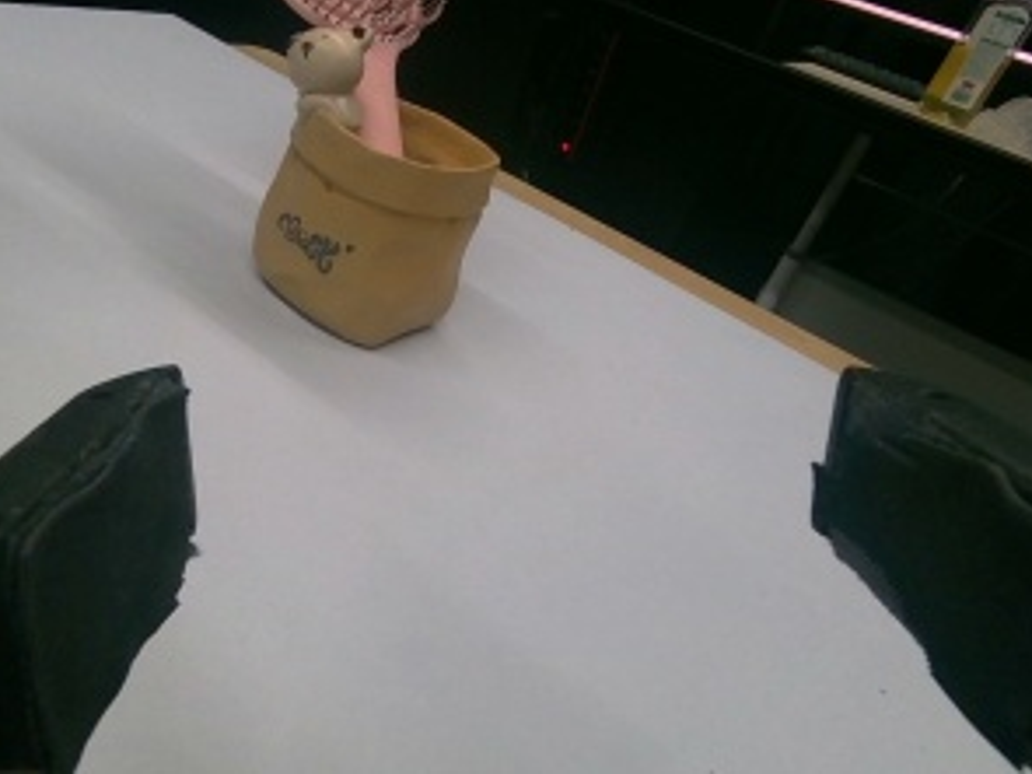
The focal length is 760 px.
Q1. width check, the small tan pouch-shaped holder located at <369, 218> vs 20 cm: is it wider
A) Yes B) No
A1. B) No

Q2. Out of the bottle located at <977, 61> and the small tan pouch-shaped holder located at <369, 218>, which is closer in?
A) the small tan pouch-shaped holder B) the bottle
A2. A) the small tan pouch-shaped holder

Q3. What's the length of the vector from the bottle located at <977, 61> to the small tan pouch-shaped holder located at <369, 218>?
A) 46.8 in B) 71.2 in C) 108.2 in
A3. A) 46.8 in

